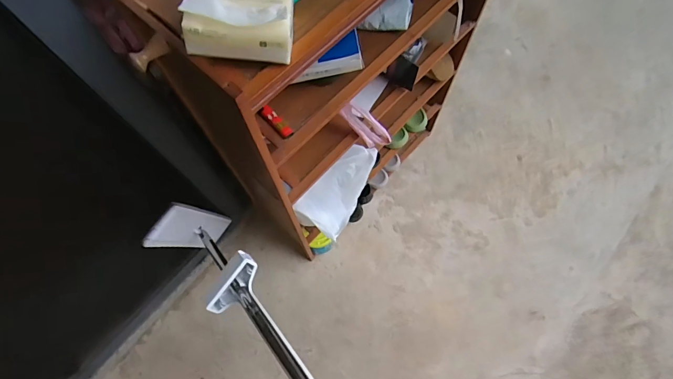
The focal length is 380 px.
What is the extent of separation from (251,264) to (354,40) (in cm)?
52.1

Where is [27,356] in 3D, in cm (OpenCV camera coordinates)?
(-89.3, 48.1, 108.8)

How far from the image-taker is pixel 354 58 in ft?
2.04

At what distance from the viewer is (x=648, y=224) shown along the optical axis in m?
1.39

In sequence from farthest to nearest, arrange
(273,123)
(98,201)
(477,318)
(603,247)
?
(603,247) → (477,318) → (98,201) → (273,123)

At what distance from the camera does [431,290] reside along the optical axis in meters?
1.28

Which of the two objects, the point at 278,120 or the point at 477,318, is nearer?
the point at 278,120

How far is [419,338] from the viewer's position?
123.5cm

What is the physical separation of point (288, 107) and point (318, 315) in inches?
32.09

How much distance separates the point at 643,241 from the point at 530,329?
0.57 metres

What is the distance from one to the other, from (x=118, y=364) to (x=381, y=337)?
85.5 cm

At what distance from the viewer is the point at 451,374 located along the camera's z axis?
3.943 feet

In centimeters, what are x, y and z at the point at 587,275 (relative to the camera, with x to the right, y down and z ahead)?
(88.9, 30.4, 133.5)

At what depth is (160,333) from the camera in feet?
4.18

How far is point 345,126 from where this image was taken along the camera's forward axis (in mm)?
844

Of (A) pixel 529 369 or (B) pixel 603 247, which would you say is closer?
(A) pixel 529 369

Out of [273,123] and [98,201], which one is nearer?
[273,123]

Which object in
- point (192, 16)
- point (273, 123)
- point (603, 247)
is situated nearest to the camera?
point (192, 16)

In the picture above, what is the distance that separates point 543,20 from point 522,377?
5.097 feet

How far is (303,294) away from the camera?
4.198 ft

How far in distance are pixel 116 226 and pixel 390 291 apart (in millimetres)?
896

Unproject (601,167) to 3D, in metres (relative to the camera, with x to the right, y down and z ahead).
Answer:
(1.008, -0.085, 1.433)

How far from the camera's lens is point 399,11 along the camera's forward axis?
0.71 metres
